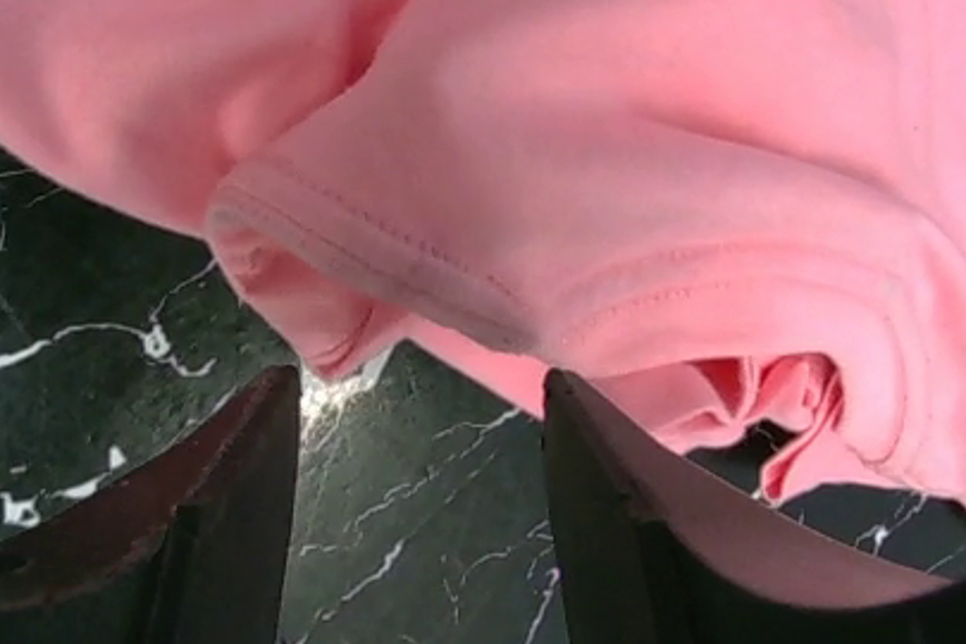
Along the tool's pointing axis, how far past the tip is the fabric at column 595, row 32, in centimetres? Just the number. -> 4.6
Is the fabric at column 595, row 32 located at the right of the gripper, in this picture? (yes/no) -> Yes
